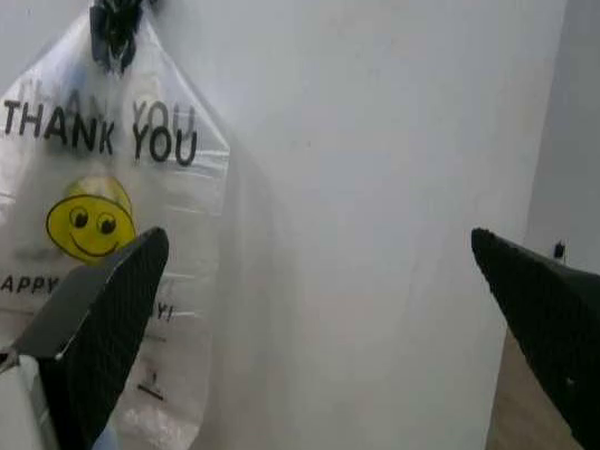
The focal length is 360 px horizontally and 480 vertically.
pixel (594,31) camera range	0.416 metres.
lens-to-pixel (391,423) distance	0.449 metres.
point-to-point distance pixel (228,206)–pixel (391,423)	0.283 metres.
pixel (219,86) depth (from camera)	0.434 metres.
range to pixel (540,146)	0.427 metres.
